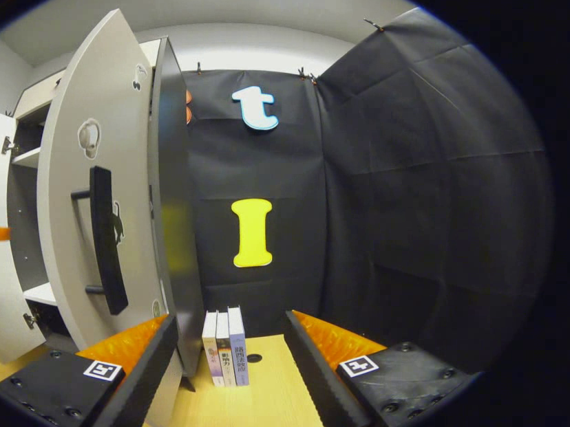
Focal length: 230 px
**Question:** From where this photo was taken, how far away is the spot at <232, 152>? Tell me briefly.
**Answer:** The distance from the camera to the spot at <232, 152> is 84.2 cm.

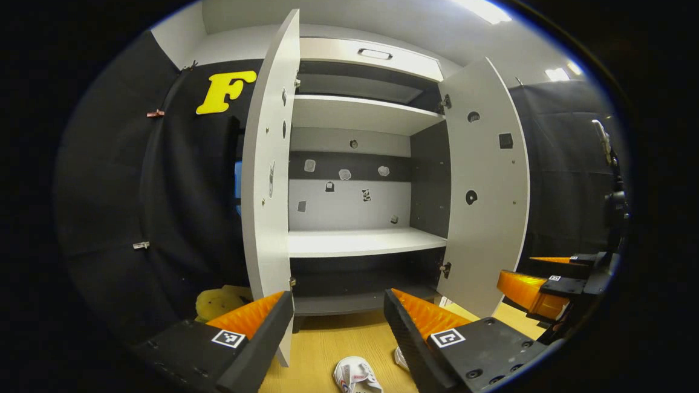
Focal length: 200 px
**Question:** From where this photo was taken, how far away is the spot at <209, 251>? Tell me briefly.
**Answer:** The distance from the camera to the spot at <209, 251> is 66.0 cm.

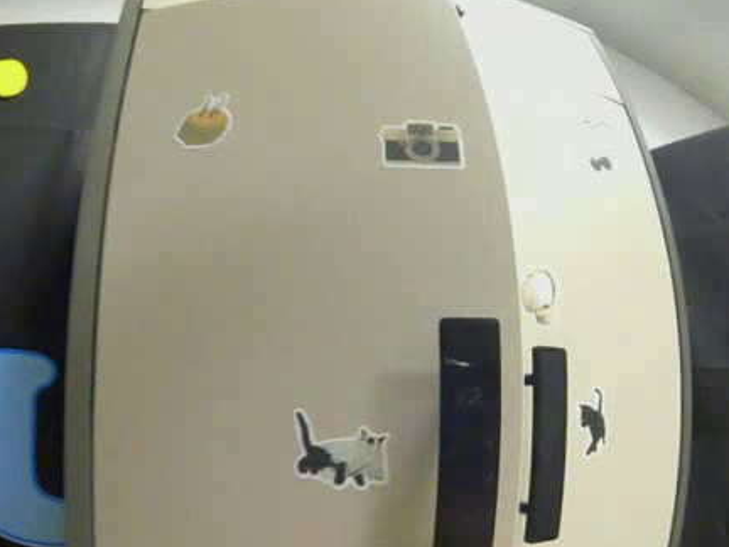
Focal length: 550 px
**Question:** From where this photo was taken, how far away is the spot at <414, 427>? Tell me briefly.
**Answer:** The distance from the camera to the spot at <414, 427> is 25.9 cm.

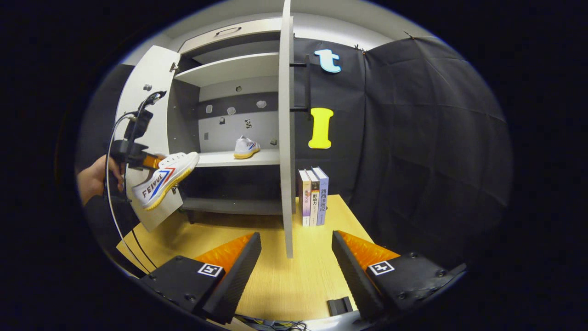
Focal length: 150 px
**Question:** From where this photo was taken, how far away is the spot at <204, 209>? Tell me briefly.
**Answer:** The distance from the camera to the spot at <204, 209> is 48.7 cm.

